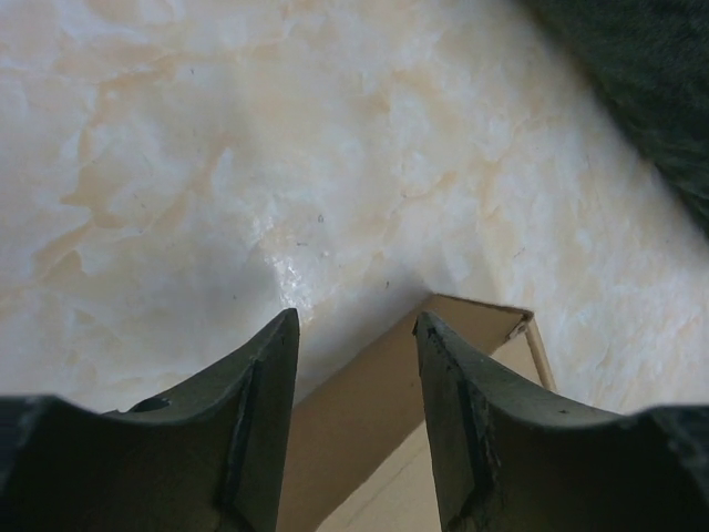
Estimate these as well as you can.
Input: Range to the box at 358,459? Measure in millimeters. Number only.
Output: 157
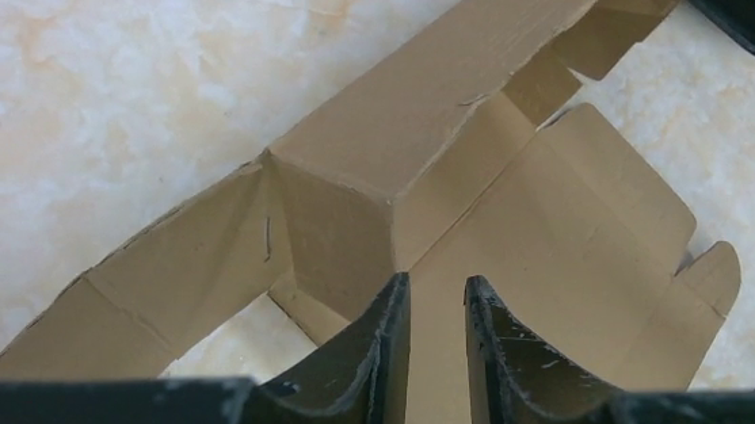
Input: Range to the paper box at 441,128? Measure in millimeters. Number only.
Output: 176
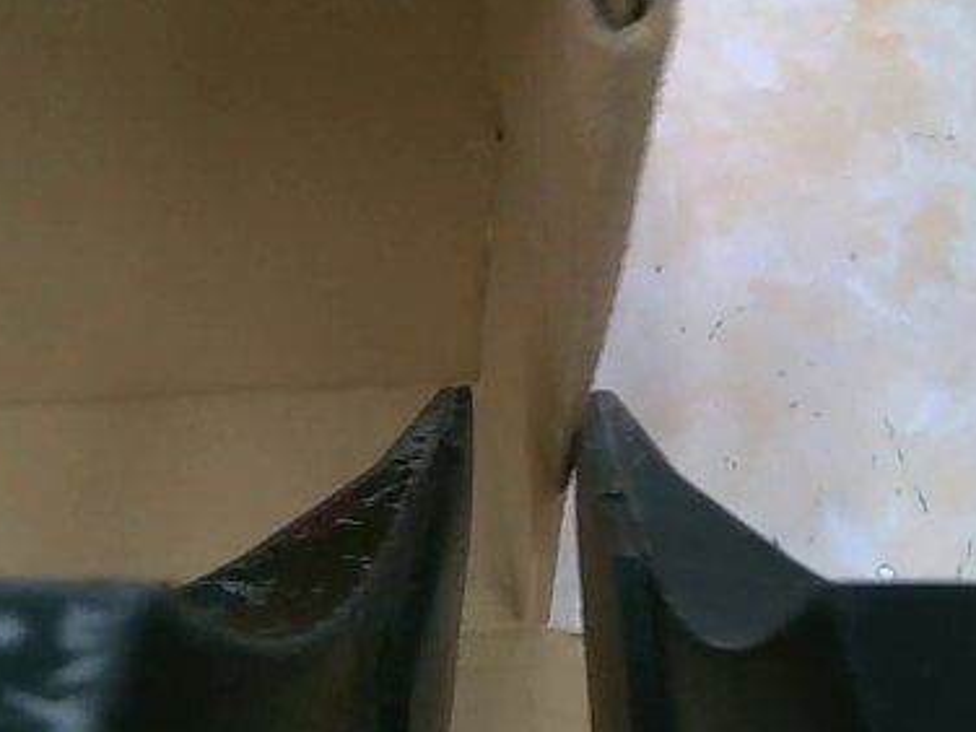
Input: Range to the box at 323,141? Measure in millimeters. Number only.
Output: 167
